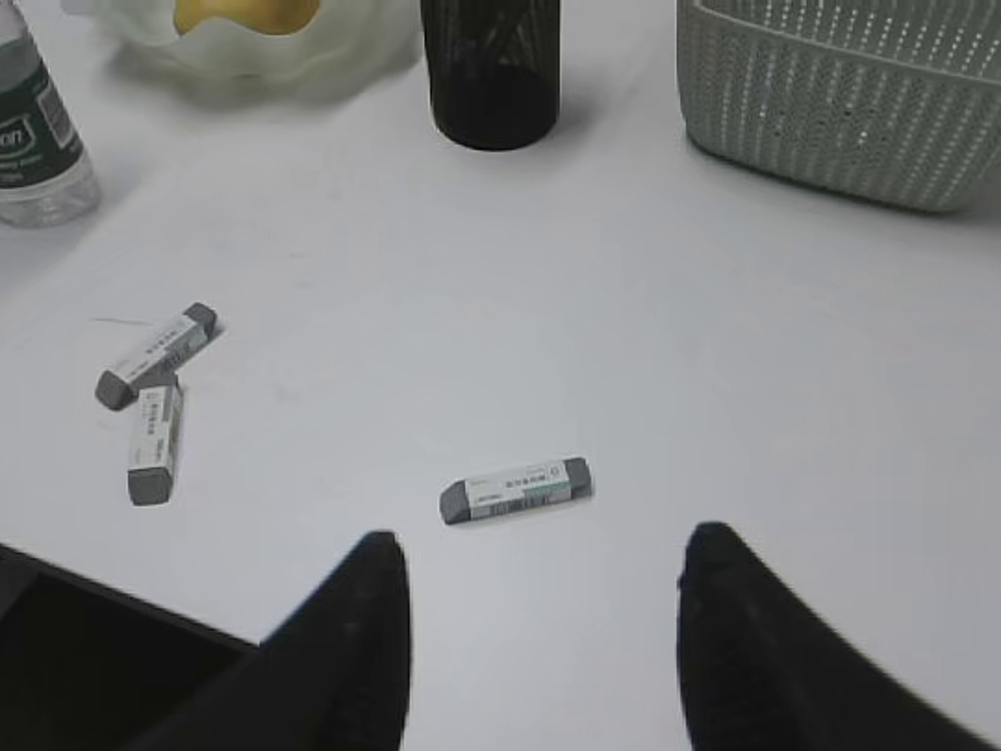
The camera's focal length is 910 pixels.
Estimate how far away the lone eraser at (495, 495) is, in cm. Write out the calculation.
Real size ≈ 6.4 cm
Edge pixels: (441, 507), (591, 474)
Size in the image = √((591 − 441)² + (507 − 474)²) = 154 px
Distance = focal length × real size / size in the image = 910 × 6.4 / 154 = 37.8 cm
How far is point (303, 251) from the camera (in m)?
0.47
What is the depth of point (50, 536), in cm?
37.3
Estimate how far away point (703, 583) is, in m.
0.10
